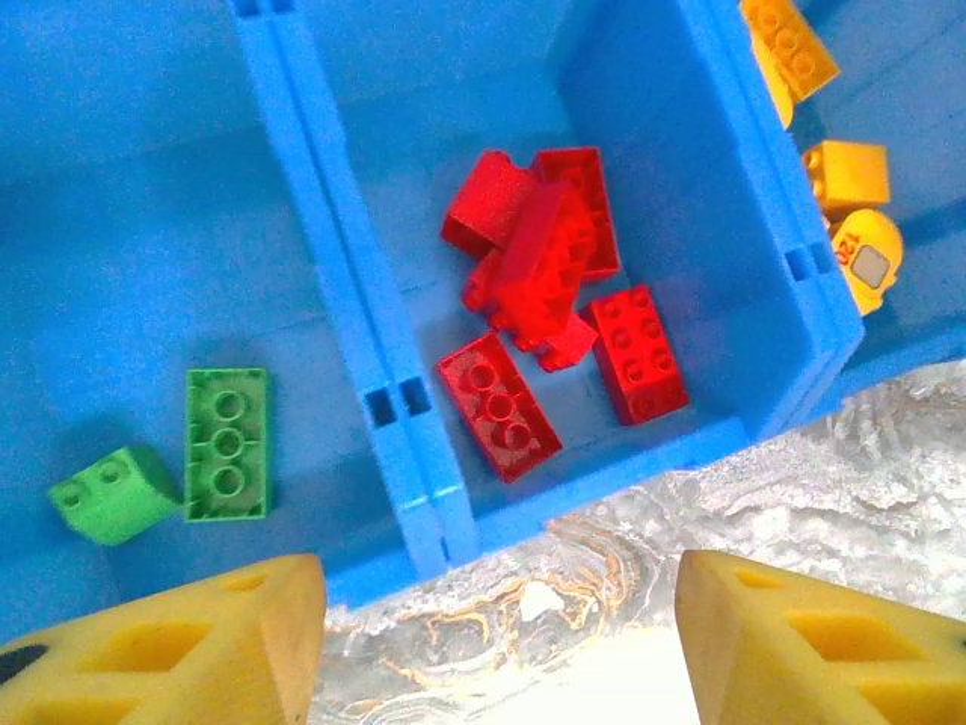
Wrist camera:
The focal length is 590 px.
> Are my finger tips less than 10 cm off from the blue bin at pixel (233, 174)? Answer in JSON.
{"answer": false}
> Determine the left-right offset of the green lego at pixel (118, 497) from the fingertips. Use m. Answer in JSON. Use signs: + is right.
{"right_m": -0.151}
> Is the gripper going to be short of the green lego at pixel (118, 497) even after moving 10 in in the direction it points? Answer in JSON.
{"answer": false}
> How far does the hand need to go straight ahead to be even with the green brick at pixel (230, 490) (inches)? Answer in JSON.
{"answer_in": 5.3}
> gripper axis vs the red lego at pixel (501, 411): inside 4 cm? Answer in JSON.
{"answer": false}
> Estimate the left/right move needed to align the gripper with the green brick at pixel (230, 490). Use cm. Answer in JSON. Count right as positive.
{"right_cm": -11.4}
